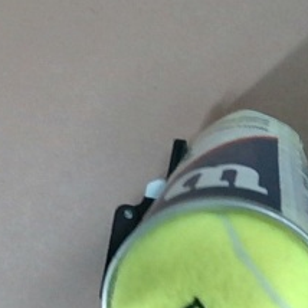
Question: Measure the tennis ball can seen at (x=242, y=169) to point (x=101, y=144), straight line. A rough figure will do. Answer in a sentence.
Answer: It's about 229 mm.

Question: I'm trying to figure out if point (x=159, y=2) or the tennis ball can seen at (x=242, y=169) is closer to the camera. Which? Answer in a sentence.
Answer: The tennis ball can seen at (x=242, y=169) is in front.

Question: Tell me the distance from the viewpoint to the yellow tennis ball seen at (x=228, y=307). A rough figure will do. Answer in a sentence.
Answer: It's roughly 140 mm from the lens.

